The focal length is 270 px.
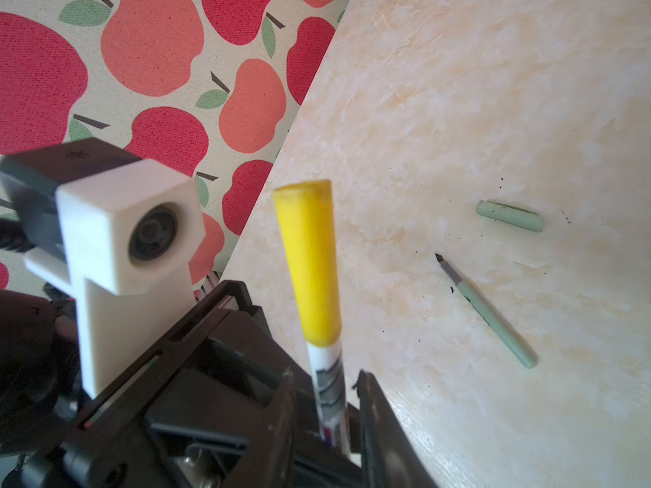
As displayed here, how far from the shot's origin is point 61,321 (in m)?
0.149

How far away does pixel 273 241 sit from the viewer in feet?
1.732

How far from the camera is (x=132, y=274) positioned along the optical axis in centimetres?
8.1

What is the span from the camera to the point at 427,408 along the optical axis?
27.7 cm

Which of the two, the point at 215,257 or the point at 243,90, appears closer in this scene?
the point at 243,90

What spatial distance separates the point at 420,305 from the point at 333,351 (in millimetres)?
256

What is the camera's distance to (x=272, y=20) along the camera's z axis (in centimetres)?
55.5

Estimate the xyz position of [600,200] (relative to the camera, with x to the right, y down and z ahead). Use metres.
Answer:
(0.229, -0.034, 0.225)

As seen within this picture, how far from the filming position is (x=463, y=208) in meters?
0.300

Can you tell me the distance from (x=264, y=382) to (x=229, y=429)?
0.072 feet

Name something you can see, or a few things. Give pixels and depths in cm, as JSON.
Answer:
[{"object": "green pen", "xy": [489, 312], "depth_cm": 25.2}, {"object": "green cap", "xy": [508, 216], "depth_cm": 25.9}]

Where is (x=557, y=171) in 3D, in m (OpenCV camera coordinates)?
(0.214, -0.063, 0.249)

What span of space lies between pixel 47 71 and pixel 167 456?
1.854 ft

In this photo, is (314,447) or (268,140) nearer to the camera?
(314,447)

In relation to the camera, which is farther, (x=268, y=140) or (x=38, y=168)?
(x=268, y=140)

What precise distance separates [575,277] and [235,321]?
26.5 centimetres

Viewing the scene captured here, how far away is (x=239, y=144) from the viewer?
1.986ft

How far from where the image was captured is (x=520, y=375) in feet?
0.767
